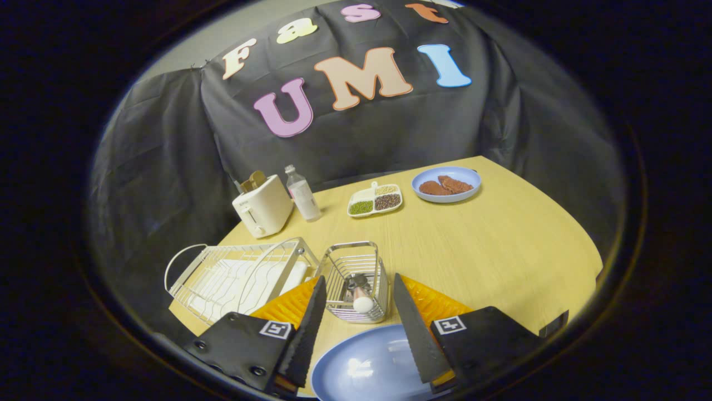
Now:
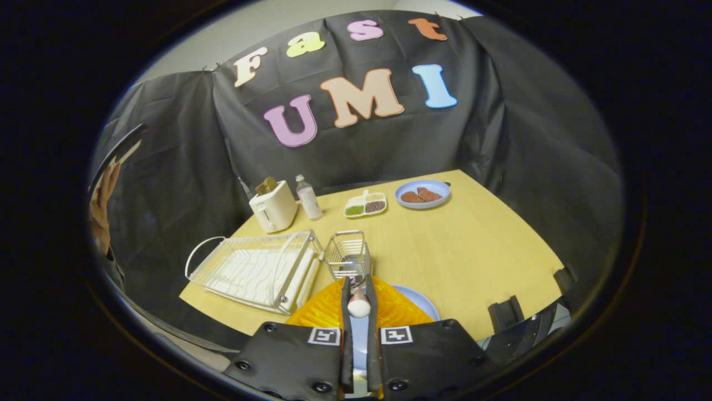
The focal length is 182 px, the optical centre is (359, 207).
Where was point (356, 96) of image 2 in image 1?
[356, 76]
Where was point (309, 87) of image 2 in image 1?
[302, 70]
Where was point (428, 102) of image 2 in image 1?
[439, 81]
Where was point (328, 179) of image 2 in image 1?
[329, 171]
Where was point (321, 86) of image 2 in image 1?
[315, 67]
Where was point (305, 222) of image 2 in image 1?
[300, 224]
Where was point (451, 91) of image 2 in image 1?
[464, 70]
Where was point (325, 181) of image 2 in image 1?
[325, 174]
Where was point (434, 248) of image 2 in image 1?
[475, 258]
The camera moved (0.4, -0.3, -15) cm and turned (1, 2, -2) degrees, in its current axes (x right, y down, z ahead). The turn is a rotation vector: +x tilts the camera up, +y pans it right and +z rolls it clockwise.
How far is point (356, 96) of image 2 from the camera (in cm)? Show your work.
In image 1: (356, 76)
Lens distortion: too large to triangulate
Depth by eye ≈ 73.0 cm
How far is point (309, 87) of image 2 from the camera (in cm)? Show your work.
In image 1: (302, 70)
Lens distortion: too large to triangulate
Depth by eye ≈ 71.7 cm
